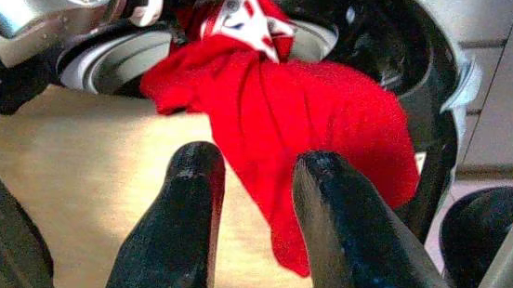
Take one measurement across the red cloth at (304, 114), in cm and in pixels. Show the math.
Physical span ≈ 13.9 cm
Edges: (235, 170), (358, 71)
Apparent span = √((358 - 235)² + (170 - 71)²) = 158 px
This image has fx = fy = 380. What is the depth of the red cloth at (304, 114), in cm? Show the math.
Depth = focal length · physical span / apparent span = 380 · 13.9 / 158 = 33.4 cm
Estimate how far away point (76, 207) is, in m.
0.388
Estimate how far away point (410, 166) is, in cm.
30.0
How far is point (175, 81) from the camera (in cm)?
33.9
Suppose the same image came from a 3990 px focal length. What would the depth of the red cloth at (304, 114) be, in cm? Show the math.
Depth = focal length · physical span / apparent span = 3990 · 13.9 / 158 = 351.0 cm
